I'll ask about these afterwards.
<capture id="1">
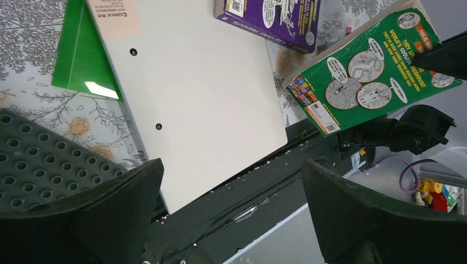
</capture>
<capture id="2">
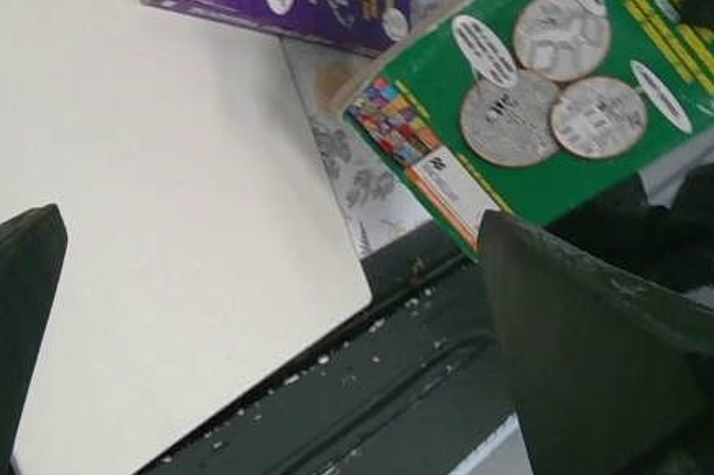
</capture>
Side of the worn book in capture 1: right.
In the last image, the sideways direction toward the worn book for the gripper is right.
